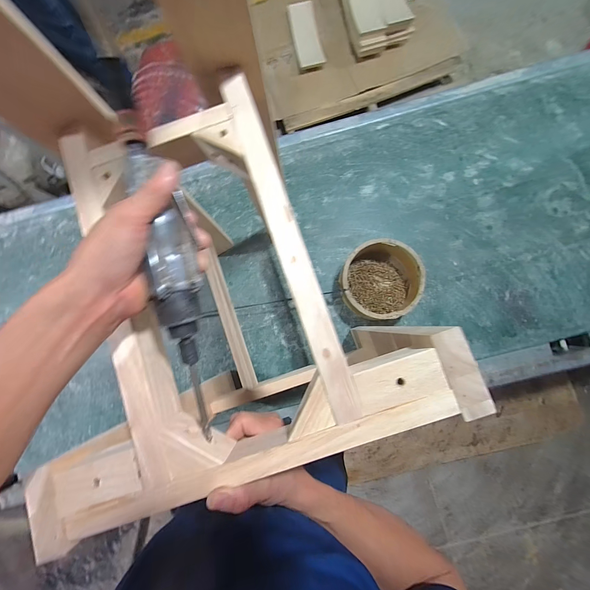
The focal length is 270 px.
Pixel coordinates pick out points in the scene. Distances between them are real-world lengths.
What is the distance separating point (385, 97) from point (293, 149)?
936mm

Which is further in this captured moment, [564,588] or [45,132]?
[564,588]

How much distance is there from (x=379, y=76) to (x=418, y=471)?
2028 millimetres

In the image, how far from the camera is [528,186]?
0.795m

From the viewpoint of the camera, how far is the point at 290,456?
25.2 cm

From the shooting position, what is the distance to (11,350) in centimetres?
20.1

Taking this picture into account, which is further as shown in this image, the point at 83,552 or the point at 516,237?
the point at 83,552

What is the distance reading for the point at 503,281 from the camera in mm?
791

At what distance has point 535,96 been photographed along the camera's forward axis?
0.810 meters

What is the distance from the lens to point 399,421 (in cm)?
24.9

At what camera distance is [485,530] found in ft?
4.364

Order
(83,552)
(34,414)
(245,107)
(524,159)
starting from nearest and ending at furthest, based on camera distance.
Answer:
(34,414) < (245,107) < (524,159) < (83,552)

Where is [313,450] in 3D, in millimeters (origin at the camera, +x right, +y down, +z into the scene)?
(18, 143, 252)

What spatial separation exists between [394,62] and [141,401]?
73.97 inches

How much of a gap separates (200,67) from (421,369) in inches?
15.48

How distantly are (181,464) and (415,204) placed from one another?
0.863 meters

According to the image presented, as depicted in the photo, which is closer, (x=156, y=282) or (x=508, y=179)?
(x=156, y=282)

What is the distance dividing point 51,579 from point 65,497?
196.8 cm

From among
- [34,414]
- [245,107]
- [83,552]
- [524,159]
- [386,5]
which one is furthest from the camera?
[83,552]

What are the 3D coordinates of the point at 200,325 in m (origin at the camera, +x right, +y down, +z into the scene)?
(-0.285, 0.091, 0.836)

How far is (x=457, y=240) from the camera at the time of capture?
2.673ft

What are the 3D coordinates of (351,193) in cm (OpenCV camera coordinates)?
(17.9, -31.7, 85.9)

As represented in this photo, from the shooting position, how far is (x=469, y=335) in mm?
796
